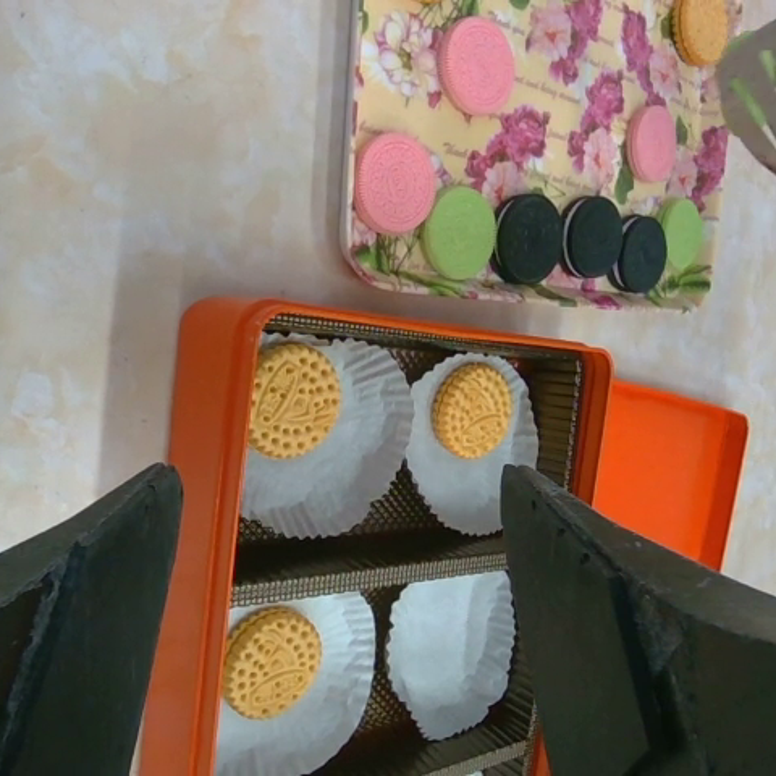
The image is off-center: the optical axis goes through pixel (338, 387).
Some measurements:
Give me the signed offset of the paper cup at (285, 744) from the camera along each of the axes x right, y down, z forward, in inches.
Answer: (-0.9, 6.3, 12.3)
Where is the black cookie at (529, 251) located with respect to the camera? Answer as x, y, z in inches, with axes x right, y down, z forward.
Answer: (3.9, -2.8, 14.2)
